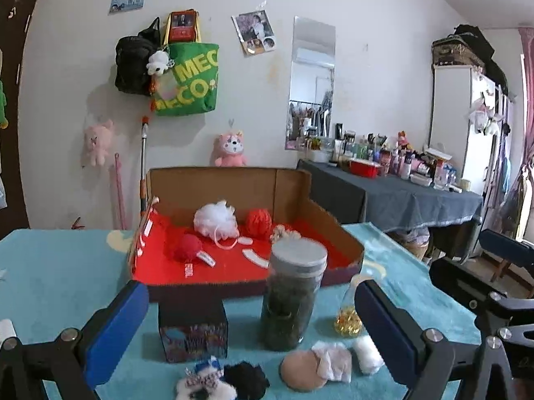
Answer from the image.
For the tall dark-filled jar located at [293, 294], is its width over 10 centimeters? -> No.
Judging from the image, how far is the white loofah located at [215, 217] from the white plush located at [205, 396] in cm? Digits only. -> 34.4
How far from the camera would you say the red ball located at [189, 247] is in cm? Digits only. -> 41.8
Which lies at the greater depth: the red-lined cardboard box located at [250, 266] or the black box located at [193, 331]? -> red-lined cardboard box
